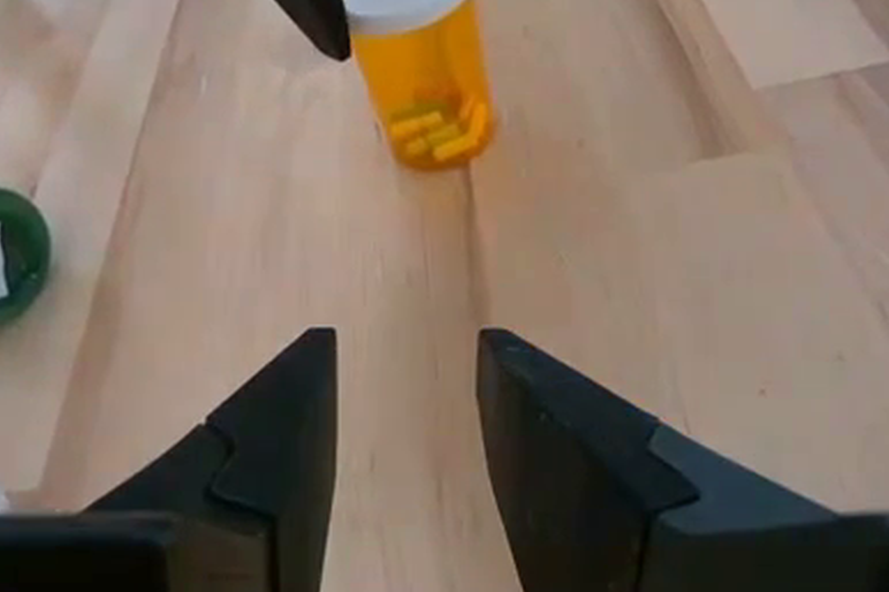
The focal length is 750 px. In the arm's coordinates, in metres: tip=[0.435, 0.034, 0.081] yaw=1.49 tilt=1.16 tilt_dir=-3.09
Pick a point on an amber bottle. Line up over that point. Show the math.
Amber bottle: pixel (418, 81)
Where the gripper would land: (505, 568)
Error right in the image ≈ 0.000 m
Error up in the image ≈ 0.127 m
Image right, in the arm's axes = (cos(yaw), sin(yaw)) = (cos(1.49), sin(1.49)) = (0.081, 0.997)
Image up, in the arm's axes = (-sin(yaw), cos(yaw)) = (-0.997, 0.081)
Move = error right × image right + error up × image up = 0.000 × (0.081, 0.997) + 0.127 × (-0.997, 0.081) = (-0.127, 0.010) m
New position = tip + move = (0.435, 0.034) + (-0.127, 0.010) = (0.308, 0.044) m
Length of the move = √((-0.127)² + 0.010²) = 0.127 m
Lined up to begin with (within 0.02 m)? 0.127 ≥ 0.02, so no
